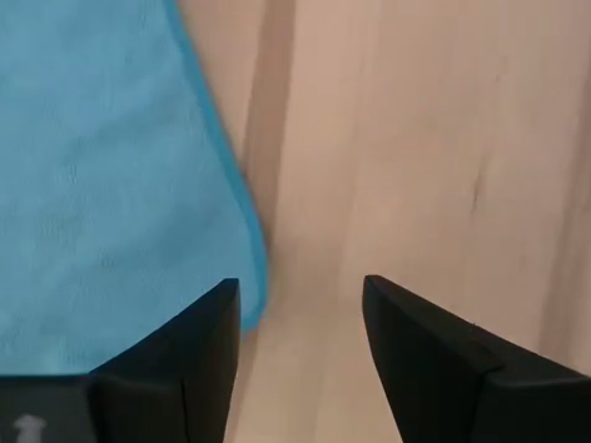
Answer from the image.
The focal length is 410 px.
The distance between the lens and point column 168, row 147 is 0.156m.
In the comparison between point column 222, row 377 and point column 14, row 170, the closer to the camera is point column 222, row 377.
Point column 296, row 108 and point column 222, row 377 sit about 0.107m from each other.
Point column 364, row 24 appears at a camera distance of 0.154m.
